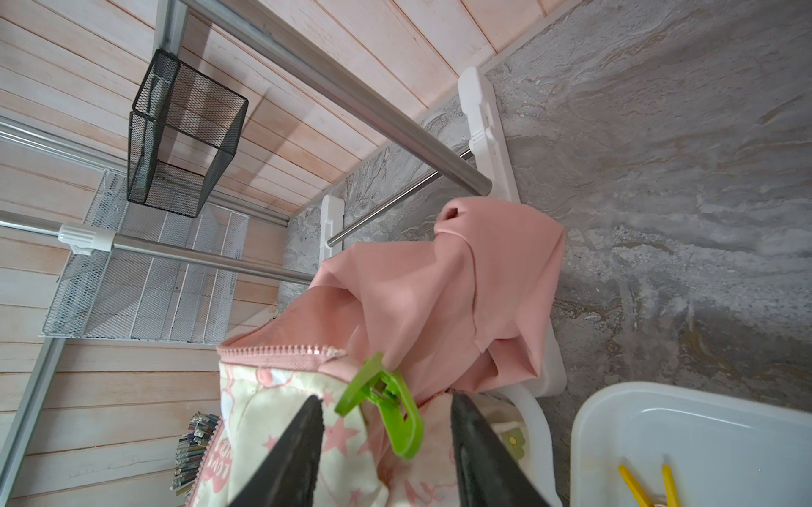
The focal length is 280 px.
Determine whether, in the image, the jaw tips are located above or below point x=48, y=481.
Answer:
above
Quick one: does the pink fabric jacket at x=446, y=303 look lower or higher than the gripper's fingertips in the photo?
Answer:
higher
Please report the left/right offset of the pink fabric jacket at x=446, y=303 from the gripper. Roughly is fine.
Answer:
right: 3 cm
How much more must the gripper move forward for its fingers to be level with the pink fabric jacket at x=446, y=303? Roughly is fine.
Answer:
7 cm
